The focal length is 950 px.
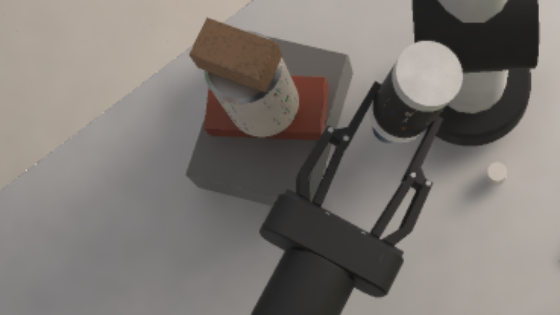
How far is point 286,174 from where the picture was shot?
3.307ft

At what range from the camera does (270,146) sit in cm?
102.0

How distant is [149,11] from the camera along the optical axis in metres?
1.920

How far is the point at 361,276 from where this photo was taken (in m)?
0.770

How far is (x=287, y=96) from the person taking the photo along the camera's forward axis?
3.085 feet

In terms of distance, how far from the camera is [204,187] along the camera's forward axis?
1066mm

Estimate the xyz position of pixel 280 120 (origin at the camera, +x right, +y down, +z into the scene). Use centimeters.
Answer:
(0.1, -3.7, 96.2)

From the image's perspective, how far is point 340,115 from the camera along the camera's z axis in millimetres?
1075

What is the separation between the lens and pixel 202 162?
3.373ft

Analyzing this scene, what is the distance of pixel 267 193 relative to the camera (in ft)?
3.300
